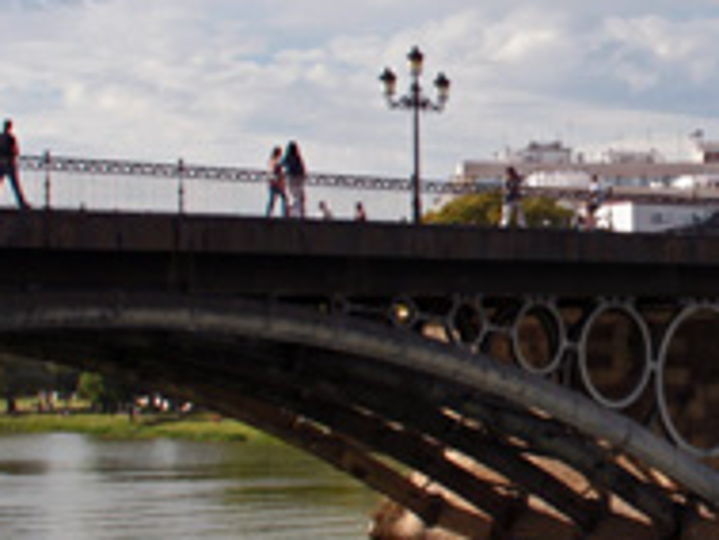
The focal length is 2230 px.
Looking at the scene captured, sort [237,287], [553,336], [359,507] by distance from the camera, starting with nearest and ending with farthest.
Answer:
1. [237,287]
2. [553,336]
3. [359,507]

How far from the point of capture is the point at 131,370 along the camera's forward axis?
25.7 meters

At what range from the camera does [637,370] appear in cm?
2852

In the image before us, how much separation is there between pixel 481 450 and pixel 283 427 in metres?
3.05

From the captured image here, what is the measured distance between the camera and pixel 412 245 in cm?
2342

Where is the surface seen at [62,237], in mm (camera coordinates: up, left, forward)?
(298, 2677, 20937)

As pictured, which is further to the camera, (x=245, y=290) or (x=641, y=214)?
(x=641, y=214)

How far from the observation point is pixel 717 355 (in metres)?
28.9

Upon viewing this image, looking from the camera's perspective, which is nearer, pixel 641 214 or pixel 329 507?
pixel 641 214

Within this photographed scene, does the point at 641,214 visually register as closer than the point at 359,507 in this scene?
Yes

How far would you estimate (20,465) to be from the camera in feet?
232

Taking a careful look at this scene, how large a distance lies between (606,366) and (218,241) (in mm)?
8571

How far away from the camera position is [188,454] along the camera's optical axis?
240ft

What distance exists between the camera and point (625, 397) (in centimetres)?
2720

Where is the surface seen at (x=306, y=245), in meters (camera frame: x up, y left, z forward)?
(0.25, 0.52, 22.62)

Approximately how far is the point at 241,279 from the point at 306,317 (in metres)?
0.86

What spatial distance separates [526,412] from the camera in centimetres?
2645

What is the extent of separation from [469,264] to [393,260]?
114 cm

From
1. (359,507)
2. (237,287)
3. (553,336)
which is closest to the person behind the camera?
(237,287)

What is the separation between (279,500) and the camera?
5254cm

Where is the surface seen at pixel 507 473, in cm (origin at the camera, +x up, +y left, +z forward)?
(-252, -183, 2765)

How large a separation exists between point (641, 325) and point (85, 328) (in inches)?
301

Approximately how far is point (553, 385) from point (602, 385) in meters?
4.92
